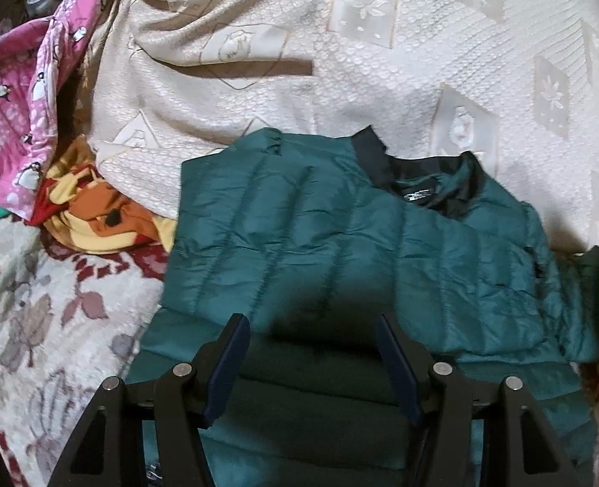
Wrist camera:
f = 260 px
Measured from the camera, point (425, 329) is 180 millimetres away.
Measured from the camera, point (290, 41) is 267 millimetres away.
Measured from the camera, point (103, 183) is 276 millimetres away.
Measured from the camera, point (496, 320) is 192 millimetres away.
